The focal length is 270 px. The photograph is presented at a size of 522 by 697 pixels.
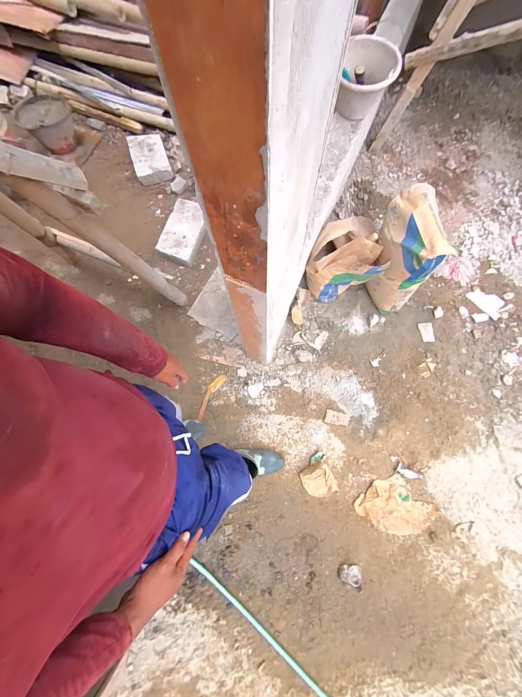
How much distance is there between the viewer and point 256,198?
365mm

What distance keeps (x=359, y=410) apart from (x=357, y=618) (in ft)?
2.818

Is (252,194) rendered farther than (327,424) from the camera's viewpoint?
No

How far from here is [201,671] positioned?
1.017m

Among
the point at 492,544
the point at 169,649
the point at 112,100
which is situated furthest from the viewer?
the point at 112,100

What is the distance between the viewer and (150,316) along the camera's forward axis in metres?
1.412

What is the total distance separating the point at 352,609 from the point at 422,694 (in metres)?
0.426

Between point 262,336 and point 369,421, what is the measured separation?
729 mm

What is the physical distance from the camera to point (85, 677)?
1.121 ft

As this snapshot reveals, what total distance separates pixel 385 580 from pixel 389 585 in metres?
0.027

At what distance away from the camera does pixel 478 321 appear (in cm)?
152.7

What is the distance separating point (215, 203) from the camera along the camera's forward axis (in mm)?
406

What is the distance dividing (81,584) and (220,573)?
3.795 ft

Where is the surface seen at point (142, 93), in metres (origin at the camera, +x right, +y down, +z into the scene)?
(-0.766, -1.646, 1.730)

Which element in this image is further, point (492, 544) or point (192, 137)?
point (492, 544)

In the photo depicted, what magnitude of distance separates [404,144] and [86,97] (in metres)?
2.154

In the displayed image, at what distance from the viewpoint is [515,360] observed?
4.930 feet

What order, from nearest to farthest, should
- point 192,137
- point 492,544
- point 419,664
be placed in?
point 192,137 → point 419,664 → point 492,544

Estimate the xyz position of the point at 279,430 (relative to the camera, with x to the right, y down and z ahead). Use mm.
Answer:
(85, 387, 1258)

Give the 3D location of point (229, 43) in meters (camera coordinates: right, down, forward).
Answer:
(-0.027, -0.254, 0.223)

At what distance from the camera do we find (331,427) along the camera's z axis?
1.272 metres

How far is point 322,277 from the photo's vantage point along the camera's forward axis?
4.186 feet

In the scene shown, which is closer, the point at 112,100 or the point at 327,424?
the point at 327,424
